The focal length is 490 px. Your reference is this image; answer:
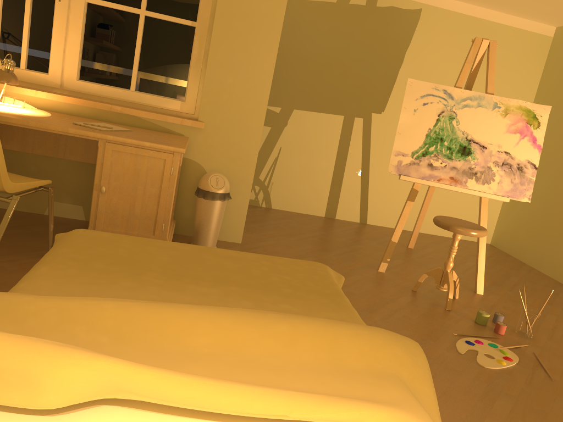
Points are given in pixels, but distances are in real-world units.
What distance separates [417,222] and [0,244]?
130 inches

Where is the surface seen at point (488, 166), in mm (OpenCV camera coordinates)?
(1517, -328, 3573)

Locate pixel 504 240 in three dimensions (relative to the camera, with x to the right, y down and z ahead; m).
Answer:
(2.45, 0.32, 5.36)

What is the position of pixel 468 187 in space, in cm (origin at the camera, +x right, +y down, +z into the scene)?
(137, -18, 358)

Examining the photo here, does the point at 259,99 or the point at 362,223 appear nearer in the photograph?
the point at 259,99

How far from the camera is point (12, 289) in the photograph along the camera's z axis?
143 centimetres

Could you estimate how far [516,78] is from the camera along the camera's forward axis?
516cm

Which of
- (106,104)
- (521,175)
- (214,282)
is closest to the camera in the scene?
(214,282)

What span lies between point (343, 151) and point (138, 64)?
2375 mm

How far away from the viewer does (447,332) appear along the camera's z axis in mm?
2798

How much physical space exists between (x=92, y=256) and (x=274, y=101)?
341 centimetres

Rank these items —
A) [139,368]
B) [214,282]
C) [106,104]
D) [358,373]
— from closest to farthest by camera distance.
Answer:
[139,368] → [358,373] → [214,282] → [106,104]

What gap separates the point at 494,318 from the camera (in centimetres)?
310

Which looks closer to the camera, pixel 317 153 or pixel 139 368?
pixel 139 368

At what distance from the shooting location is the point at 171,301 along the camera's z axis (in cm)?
149

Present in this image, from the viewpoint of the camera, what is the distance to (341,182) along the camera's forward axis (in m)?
5.15

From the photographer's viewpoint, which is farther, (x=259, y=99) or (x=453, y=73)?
(x=453, y=73)

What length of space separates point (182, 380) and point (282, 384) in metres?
0.28

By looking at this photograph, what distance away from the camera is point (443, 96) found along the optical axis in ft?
11.8

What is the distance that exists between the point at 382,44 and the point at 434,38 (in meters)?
0.54

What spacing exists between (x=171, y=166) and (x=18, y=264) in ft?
3.11

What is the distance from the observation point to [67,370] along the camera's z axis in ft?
3.13

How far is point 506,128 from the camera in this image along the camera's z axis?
357 centimetres
